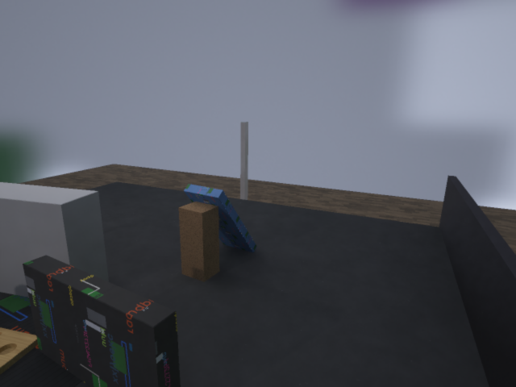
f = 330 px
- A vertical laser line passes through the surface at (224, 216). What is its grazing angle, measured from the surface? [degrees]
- 38 deg
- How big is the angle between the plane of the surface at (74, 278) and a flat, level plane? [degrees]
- 0 deg
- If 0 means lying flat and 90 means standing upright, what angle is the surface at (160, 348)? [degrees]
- 90 deg
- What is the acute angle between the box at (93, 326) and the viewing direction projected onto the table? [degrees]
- 60 deg
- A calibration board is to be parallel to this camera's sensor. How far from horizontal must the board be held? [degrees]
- 74 deg
